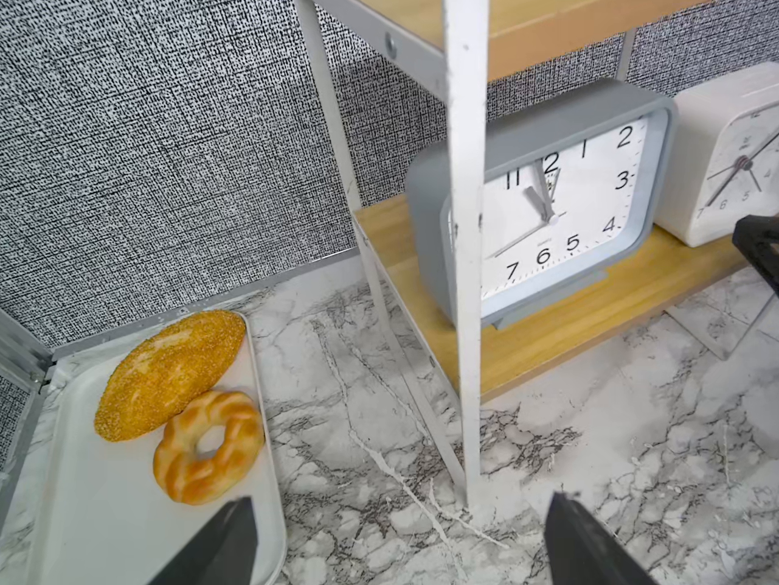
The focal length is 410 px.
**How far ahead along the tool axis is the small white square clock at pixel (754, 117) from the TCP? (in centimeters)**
about 17.6 centimetres

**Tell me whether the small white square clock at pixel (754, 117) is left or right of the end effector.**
right

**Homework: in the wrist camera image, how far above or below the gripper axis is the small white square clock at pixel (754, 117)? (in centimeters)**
up 6.5 centimetres

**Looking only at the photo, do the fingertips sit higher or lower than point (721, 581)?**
higher

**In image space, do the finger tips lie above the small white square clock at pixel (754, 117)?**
no

